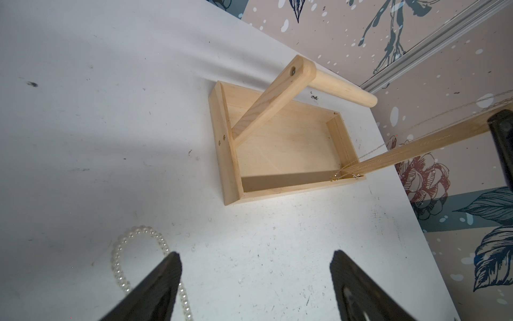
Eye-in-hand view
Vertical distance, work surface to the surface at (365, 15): 14.0 cm
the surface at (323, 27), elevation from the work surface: 6.6 cm
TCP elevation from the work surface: 11.7 cm
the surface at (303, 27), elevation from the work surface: 4.1 cm
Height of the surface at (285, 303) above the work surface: 0.0 cm
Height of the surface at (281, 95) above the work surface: 12.3 cm
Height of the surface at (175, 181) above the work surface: 0.0 cm
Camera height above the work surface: 20.8 cm
